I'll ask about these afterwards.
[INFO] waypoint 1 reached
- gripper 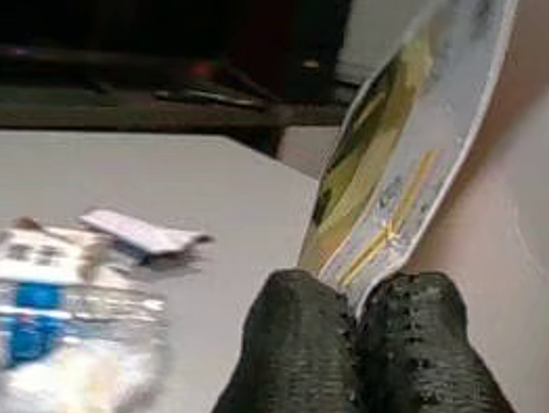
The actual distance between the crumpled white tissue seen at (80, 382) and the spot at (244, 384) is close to 39.7cm.
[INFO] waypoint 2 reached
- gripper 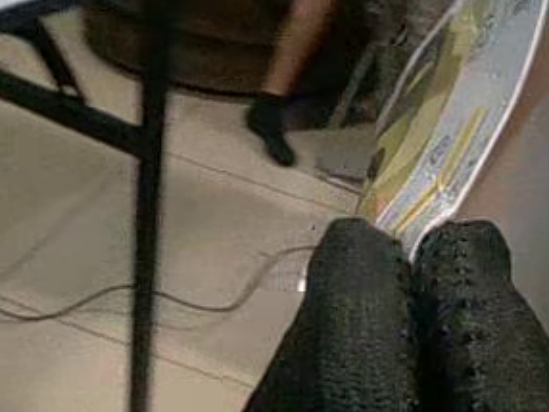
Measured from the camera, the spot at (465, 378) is 6.5cm away.
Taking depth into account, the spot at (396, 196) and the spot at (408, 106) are 3.0cm apart.
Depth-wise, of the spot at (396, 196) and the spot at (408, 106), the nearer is the spot at (396, 196).
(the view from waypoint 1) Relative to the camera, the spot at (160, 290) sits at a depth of 64.8cm.
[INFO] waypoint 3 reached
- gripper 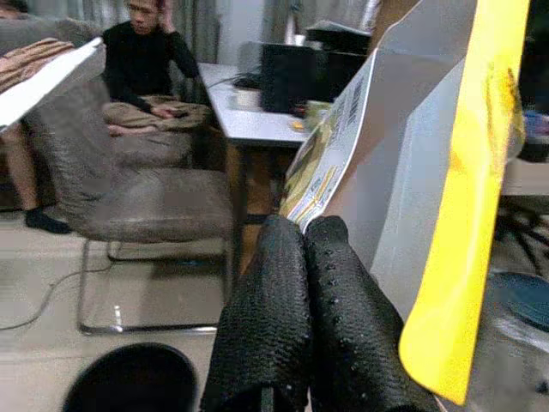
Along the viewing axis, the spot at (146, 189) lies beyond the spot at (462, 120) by 100.1cm.
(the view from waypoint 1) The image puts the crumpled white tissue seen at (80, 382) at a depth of 44.8cm.
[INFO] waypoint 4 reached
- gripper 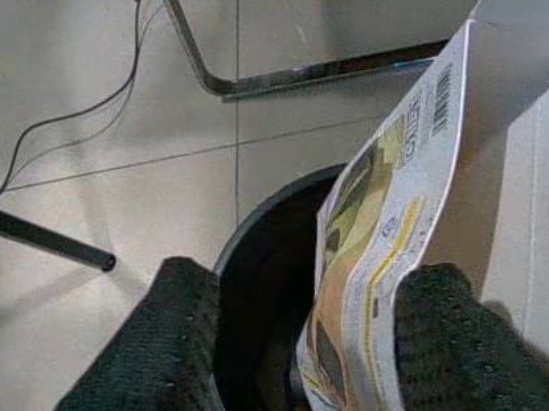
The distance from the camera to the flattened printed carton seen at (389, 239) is 13.7cm.
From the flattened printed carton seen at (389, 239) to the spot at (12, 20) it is 107.0cm.
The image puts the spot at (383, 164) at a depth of 16.7cm.
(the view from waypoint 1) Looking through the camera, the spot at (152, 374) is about 46.4cm away.
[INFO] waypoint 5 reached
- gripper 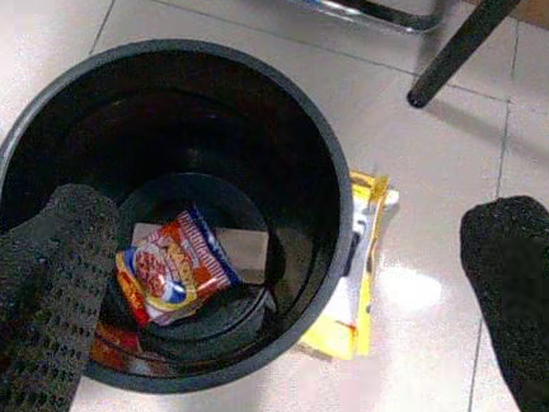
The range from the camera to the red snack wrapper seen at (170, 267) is 54.6cm.
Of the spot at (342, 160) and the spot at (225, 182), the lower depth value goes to the spot at (342, 160).
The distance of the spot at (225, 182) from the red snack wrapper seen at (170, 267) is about 10.9cm.
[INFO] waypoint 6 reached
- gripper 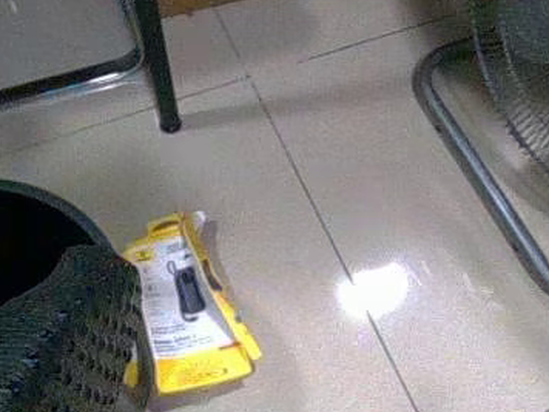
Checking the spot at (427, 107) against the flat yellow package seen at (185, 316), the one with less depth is the flat yellow package seen at (185, 316).
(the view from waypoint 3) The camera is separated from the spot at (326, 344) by 6.1cm.
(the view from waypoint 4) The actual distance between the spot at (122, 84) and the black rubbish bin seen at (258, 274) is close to 53.4cm.
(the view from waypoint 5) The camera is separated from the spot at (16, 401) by 6.5cm.
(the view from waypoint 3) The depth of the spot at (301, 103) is 102.6cm.
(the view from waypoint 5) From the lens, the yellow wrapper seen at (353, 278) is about 57.6cm away.
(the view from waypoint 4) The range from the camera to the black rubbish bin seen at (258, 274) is 44.2cm.
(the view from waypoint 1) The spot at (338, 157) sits 16.6cm from the camera.
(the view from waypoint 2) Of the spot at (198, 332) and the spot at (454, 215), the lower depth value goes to the spot at (454, 215).
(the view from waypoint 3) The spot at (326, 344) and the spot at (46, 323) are 133.1cm apart.
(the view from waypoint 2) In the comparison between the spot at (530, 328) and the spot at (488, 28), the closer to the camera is the spot at (530, 328).
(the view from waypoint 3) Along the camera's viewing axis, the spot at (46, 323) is 110.4cm out.
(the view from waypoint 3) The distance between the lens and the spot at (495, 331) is 89.2cm.
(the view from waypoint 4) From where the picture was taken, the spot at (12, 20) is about 100.6cm away.
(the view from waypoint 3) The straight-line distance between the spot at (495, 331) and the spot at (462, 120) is 103.7cm.
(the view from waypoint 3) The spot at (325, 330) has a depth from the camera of 6.2cm.
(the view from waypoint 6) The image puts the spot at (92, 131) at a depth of 81.1cm.
